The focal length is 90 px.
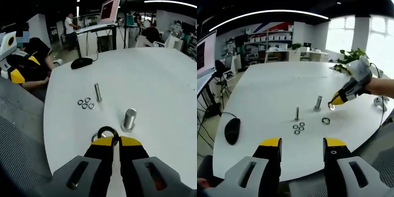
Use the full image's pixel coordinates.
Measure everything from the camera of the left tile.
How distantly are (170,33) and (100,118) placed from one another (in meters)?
2.55

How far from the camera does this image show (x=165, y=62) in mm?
356

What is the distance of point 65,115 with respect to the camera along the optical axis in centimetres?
24.0

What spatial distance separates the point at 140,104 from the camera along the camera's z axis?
219mm

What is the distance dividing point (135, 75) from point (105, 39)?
2147mm

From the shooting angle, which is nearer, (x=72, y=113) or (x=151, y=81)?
(x=72, y=113)

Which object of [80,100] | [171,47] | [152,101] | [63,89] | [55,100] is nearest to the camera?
[152,101]

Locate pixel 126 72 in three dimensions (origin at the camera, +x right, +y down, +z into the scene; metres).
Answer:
(0.109, -0.106, 0.326)

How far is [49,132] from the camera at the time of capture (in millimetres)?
210

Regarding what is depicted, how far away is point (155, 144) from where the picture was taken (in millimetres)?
143

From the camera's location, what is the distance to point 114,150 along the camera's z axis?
0.520 feet

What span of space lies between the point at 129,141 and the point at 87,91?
0.23m

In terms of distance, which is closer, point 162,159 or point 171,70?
point 162,159

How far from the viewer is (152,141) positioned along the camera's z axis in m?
0.15

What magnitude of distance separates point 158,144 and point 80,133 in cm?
18.7

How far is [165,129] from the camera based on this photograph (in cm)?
15.7

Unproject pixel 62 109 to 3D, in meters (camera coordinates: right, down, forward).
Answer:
(-0.114, 0.034, 0.257)
